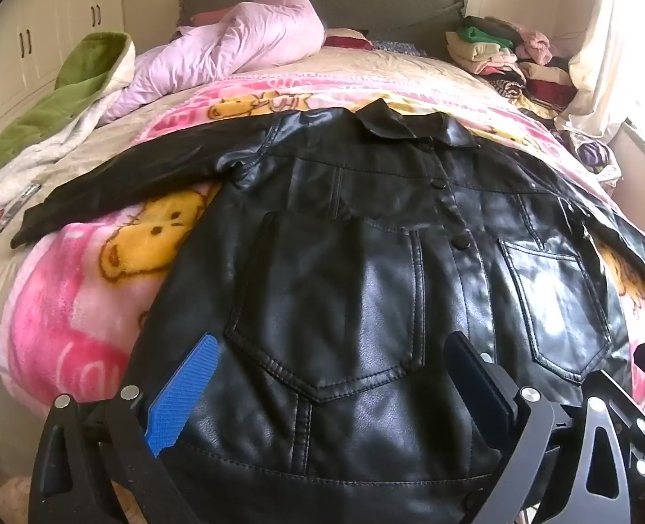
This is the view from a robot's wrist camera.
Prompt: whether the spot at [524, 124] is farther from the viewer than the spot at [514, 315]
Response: yes

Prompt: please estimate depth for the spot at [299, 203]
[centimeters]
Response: 26.4 cm

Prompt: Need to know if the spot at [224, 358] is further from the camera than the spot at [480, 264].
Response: no

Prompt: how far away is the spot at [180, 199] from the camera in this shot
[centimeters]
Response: 27.6 cm

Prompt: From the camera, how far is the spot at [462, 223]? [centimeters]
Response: 25.2 cm

